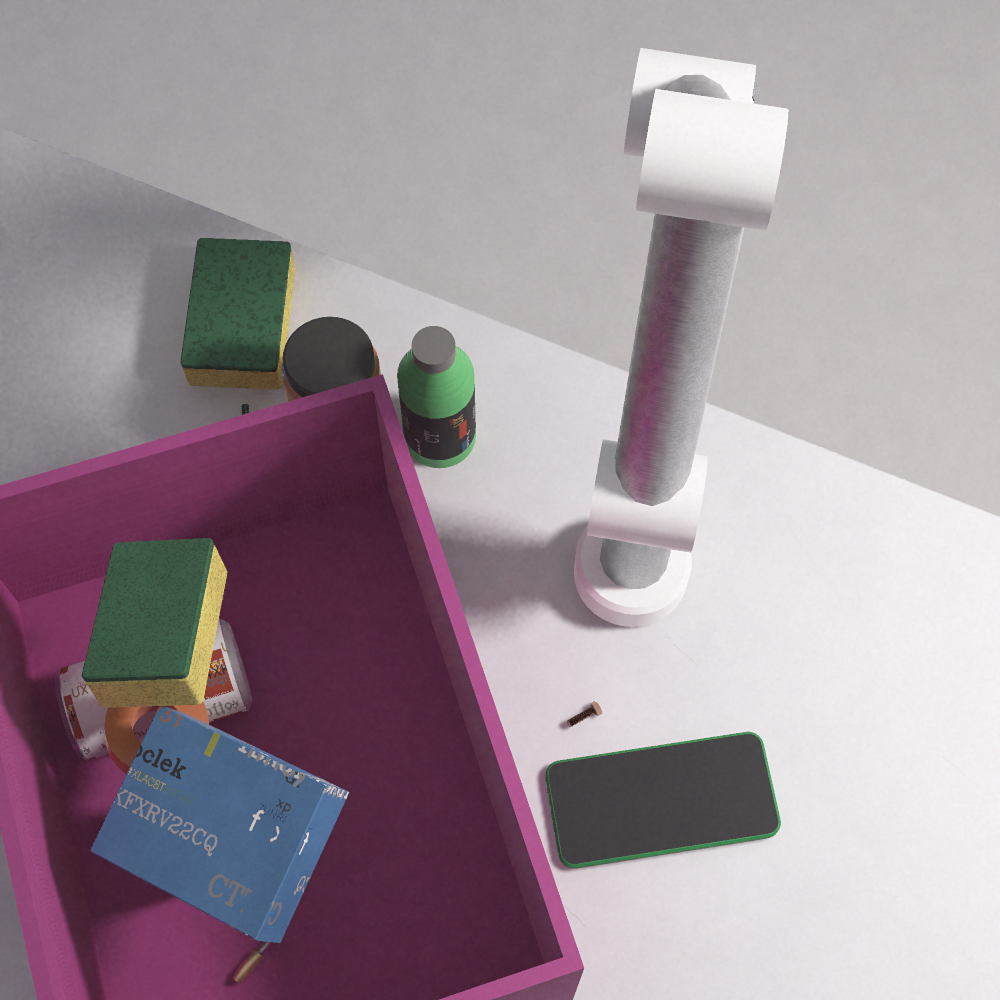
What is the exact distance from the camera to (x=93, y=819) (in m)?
1.155

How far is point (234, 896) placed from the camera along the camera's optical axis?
99.1cm

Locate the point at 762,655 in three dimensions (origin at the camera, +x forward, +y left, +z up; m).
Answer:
(1.206, -0.189, -0.112)

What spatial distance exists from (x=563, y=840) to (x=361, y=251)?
3.856 ft

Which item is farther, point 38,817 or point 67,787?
point 67,787

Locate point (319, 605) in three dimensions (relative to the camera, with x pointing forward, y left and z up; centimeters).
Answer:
(121.7, 13.1, -7.7)

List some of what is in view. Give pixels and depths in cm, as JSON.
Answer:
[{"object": "sponge", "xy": [156, 623], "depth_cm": 103.5}, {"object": "bolt", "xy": [585, 714], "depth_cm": 118.1}]

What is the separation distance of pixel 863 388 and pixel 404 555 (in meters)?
1.014

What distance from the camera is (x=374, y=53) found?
2.280 m

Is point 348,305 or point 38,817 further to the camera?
point 348,305

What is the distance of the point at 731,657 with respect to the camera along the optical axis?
47.44 inches

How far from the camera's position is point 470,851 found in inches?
45.17

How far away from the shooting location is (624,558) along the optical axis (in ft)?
3.740

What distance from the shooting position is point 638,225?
7.133 ft

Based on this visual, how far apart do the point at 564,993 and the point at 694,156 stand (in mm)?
524

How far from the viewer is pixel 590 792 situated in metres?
1.158

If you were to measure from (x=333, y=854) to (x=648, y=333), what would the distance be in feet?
1.429

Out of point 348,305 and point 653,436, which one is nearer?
point 653,436
